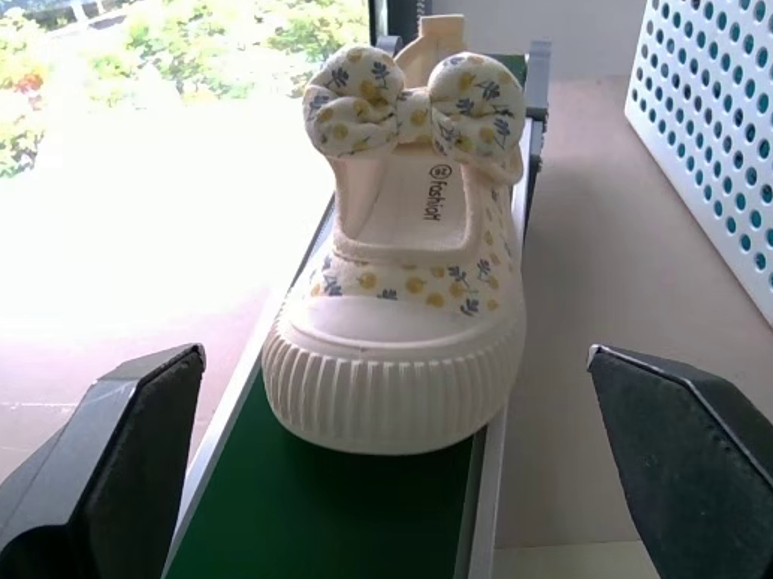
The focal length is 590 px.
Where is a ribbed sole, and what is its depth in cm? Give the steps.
Pixel: (341, 401)
Edges: (265, 385), (511, 387)
Apparent size = √((511 - 265)² + (387 - 385)²) = 246 px
Real size ≈ 6.3 cm
Depth = focal length × real size / apparent size = 590 × 6.3 / 246 = 15.1 cm
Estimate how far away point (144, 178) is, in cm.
42.0
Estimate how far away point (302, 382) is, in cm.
14.3
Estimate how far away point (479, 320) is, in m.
0.145
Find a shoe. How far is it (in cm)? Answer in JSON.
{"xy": [395, 343], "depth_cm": 14.0}
